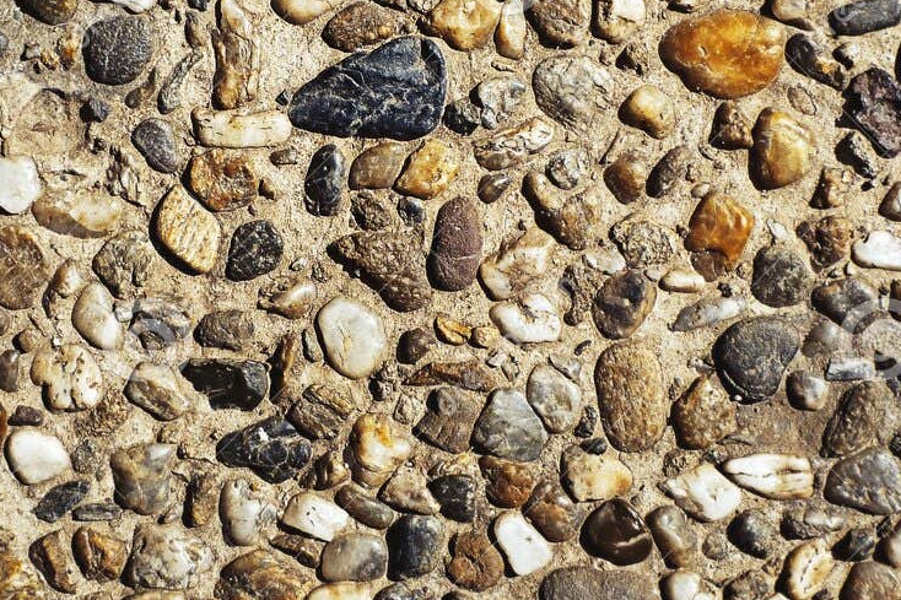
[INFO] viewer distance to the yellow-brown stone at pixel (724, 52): 8.5 inches
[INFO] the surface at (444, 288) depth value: 8.6 inches
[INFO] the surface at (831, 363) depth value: 8.6 inches
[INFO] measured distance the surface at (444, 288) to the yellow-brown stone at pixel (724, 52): 1.9 inches
